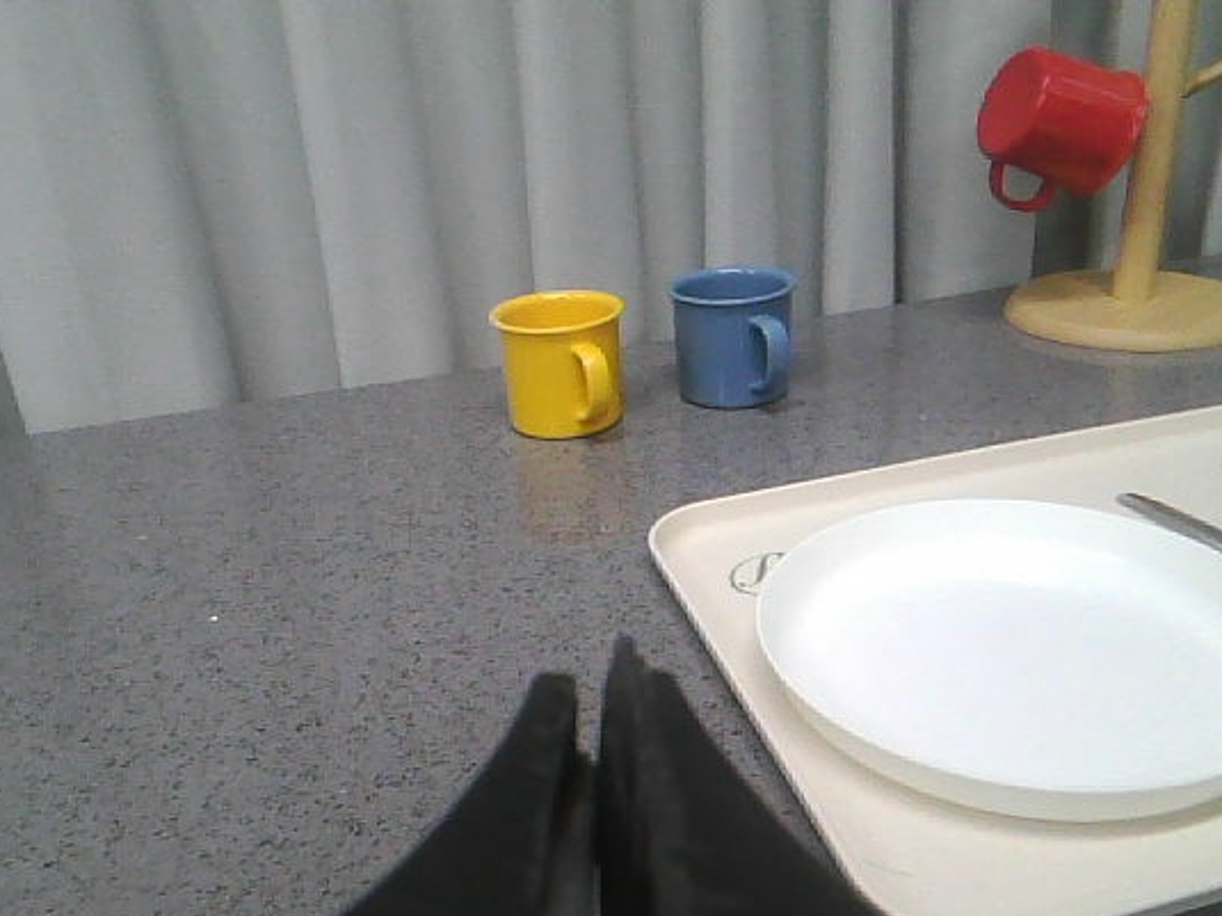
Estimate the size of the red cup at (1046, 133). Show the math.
Real span ≈ 8.9 cm
Edge pixels: (981, 115), (1129, 156)
Apparent span = √((1129 - 981)² + (156 - 115)²) = 154 px
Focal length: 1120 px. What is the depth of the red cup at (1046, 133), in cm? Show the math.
Distance = focal length · real span / apparent span = 1120 · 8.9 / 154 = 64.7 cm
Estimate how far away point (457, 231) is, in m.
0.739
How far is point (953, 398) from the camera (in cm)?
65.3
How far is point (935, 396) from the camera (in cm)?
65.5
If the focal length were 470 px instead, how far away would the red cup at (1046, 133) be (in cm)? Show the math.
Distance = focal length · real span / apparent span = 470 · 8.9 / 154 = 27.2 cm
